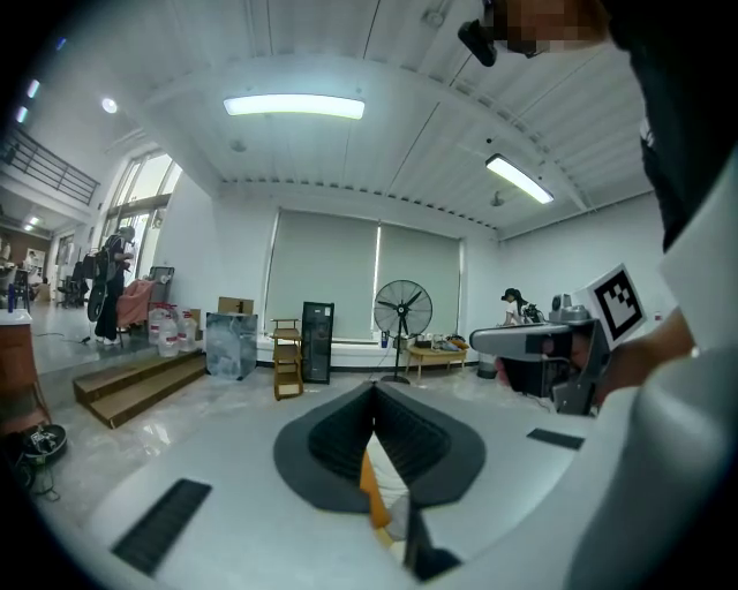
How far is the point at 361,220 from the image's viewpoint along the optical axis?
2.965 metres

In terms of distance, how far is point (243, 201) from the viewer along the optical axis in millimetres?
2338

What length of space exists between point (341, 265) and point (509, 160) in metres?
2.637

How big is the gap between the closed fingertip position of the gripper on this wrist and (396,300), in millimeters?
2223

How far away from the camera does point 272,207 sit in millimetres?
2467

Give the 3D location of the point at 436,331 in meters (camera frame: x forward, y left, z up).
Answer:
(3.168, -1.257, -0.648)

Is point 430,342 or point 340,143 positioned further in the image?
point 430,342

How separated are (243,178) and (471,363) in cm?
535.3

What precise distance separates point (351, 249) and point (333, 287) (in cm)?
71.9

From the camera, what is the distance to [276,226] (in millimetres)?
2624

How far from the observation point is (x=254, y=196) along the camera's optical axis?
2.383 meters

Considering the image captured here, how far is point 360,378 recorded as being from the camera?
241.6 cm

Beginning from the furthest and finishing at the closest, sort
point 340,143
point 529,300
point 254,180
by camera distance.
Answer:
point 529,300 > point 254,180 > point 340,143

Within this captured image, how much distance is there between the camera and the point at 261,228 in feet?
7.934

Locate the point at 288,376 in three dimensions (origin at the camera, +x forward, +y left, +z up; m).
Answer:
(2.001, 1.050, -1.015)

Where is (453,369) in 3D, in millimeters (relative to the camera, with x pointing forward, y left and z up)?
(2947, -1560, -1353)

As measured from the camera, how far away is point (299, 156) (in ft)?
6.009

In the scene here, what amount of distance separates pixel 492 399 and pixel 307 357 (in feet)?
7.924

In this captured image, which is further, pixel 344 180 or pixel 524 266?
pixel 524 266

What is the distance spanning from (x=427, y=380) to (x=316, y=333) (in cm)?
176.4

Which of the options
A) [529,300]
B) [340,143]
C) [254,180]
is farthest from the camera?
[529,300]

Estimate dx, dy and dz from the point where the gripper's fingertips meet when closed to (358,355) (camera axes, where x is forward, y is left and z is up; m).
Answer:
(2.542, 0.206, -0.864)

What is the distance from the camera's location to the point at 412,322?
2.229 meters

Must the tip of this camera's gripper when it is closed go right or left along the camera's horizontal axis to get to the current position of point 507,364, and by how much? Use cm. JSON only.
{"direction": "right", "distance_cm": 15.5}

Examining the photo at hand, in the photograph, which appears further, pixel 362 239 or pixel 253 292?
pixel 362 239

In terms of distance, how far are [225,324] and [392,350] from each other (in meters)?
2.446

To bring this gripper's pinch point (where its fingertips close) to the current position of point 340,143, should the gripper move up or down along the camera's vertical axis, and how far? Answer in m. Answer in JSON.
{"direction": "up", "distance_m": 1.890}
